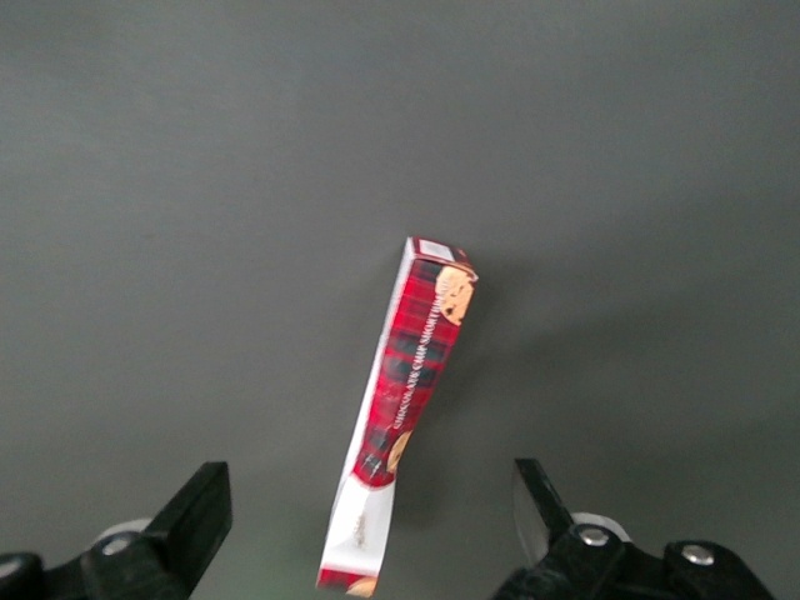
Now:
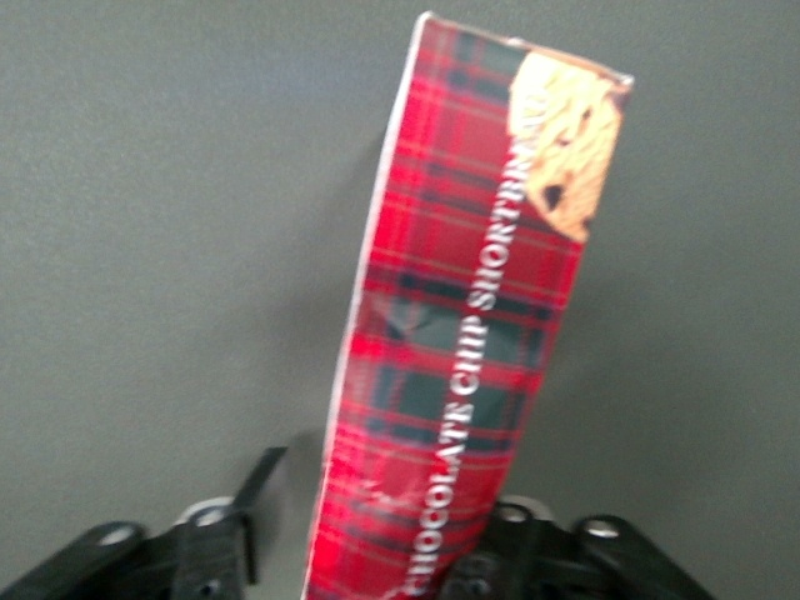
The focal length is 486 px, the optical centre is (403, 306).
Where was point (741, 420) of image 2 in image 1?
[575, 383]
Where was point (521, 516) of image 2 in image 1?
on the gripper
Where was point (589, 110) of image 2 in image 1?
[462, 286]
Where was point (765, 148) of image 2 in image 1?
[595, 258]
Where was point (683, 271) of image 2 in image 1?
[549, 311]
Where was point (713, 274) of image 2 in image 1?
[564, 314]
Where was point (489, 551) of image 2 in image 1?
on the gripper
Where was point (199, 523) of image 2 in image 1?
on the gripper
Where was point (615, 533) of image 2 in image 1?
on the gripper
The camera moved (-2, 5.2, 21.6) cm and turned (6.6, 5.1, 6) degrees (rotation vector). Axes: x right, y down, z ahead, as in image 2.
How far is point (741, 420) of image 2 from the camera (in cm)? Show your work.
In image 1: (575, 383)
Lens distortion: small
With the camera's turn undone = (575, 383) rotated by (-6.6, -5.1, -6) degrees = (541, 422)
Disparity in x = 541 - 741 = -200 px
Pixels from centre = 541 - 403 = 138 px
Depth = (focal length * move right - pixels from centre * move ahead) / disparity = (486 * (-2) - 138 * 21.6) / (-200) = (-972 - 2980.8) / (-200) = -3952.8 / (-200) = 19.8 cm
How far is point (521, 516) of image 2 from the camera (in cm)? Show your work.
In image 1: it moves with the camera, so can't triangulate
Depth: about 11.0 cm
